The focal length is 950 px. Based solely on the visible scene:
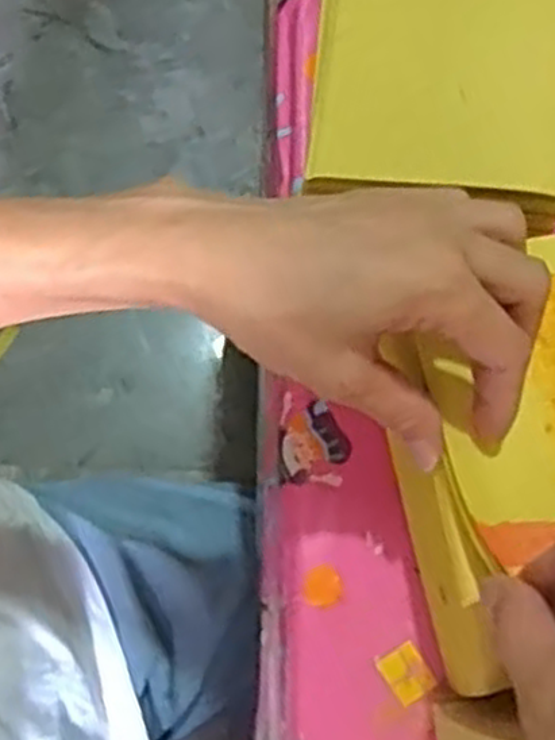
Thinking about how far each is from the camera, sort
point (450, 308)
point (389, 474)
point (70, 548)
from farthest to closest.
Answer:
1. point (70, 548)
2. point (389, 474)
3. point (450, 308)

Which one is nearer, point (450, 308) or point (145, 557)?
point (450, 308)

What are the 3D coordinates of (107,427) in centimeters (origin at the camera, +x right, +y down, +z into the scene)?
(-21.4, 6.8, 120.1)

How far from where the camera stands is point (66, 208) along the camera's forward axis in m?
0.319

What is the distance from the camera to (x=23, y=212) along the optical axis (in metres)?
0.318

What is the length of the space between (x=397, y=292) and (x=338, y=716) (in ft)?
0.647

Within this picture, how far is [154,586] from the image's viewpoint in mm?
572

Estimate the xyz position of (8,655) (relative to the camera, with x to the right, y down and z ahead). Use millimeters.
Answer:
(-141, 147, 514)

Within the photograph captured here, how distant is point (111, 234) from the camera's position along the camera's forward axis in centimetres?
30.7

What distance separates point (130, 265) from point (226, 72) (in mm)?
1020

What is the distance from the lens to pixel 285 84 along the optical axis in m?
0.480

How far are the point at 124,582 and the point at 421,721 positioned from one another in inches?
8.46

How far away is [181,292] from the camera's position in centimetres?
30.9

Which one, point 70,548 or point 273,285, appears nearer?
point 273,285

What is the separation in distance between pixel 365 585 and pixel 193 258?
18.6 cm

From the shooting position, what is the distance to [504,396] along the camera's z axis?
0.345 meters

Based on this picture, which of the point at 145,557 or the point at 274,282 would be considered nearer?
the point at 274,282

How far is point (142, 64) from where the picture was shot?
1259mm

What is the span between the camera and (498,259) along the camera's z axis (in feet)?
1.090

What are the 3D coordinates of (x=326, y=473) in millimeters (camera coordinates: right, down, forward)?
(21, 44, 430)

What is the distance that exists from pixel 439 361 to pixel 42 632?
28.5cm

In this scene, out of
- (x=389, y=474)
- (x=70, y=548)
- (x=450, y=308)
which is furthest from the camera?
(x=70, y=548)

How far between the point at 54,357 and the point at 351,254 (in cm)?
92.1
